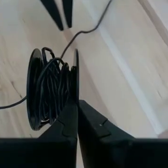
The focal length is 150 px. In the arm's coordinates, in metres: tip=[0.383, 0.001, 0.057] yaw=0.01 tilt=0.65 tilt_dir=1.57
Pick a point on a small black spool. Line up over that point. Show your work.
Small black spool: pixel (51, 90)
Where the gripper would land: (72, 114)
Error right in the image ~ -0.019 m
Error up in the image ~ 0.015 m
Image right, in the arm's axes = (cos(yaw), sin(yaw)) = (cos(0.01), sin(0.01)) = (1.000, 0.010)
Image up, in the arm's axes = (-sin(yaw), cos(yaw)) = (-0.010, 1.000)
Move = error right * image right + error up * image up = -0.019 * (1.000, 0.010) + 0.015 * (-0.010, 1.000) = (-0.019, 0.015) m
New position = tip + move = (0.383, 0.001) + (-0.019, 0.015) = (0.364, 0.016) m
Length of the move = sqrt((-0.019)**2 + 0.015**2) = 0.024 m
Lined up to begin with (within 0.02 m)? 0.024 >= 0.02, so no
